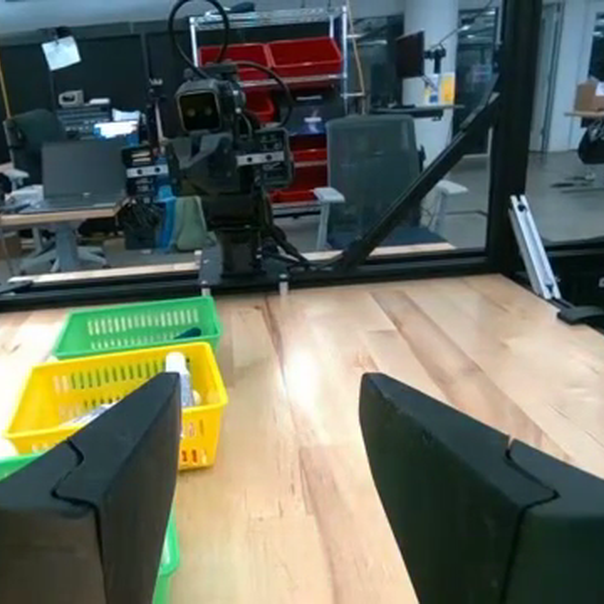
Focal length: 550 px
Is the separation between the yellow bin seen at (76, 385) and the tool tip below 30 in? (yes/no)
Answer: Yes
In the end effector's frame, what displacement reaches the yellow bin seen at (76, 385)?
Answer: 5.4 in to the left, 6.5 in down, 12.4 in forward
